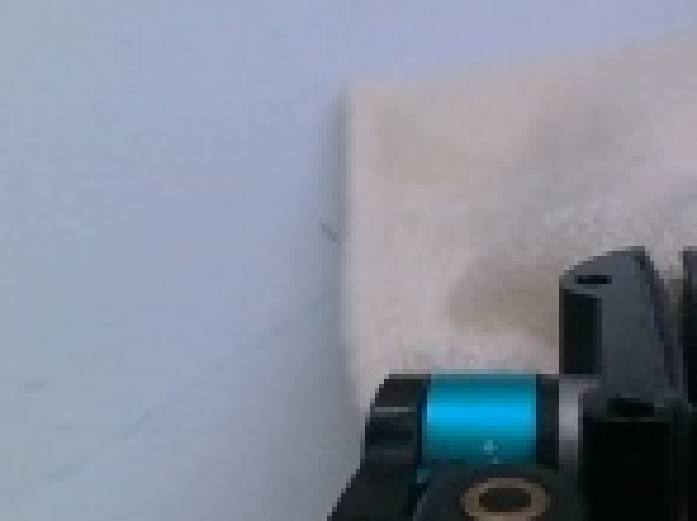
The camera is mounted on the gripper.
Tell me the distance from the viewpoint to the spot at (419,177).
209 mm
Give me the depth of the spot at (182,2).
251 mm
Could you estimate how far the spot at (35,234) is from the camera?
217 mm
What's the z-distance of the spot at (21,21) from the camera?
254 mm
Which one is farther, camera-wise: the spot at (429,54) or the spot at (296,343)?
the spot at (429,54)
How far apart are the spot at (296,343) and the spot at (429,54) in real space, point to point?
77 mm
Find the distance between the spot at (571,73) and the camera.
221 mm
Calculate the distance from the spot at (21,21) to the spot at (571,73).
125 mm
